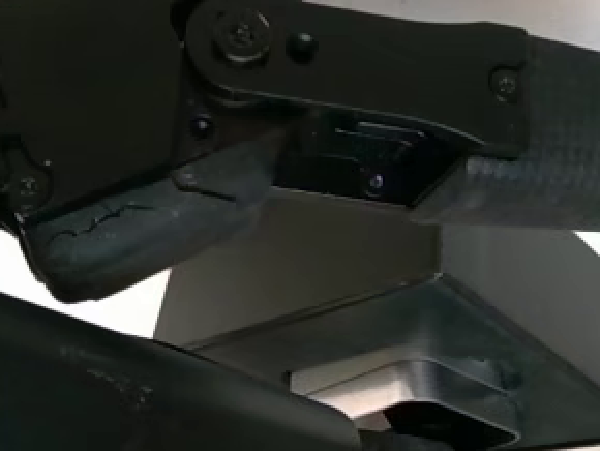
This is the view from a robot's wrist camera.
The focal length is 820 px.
How far does the spot at pixel (348, 354) lie from the point of view of this shot, in cm? A rough figure will do. Write numbers in words. -> eighteen centimetres
How much distance separates the camera from the box at (536, 334), in cm? A rough figure will do. Write numbers in words. -> sixteen centimetres
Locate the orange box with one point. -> not in view
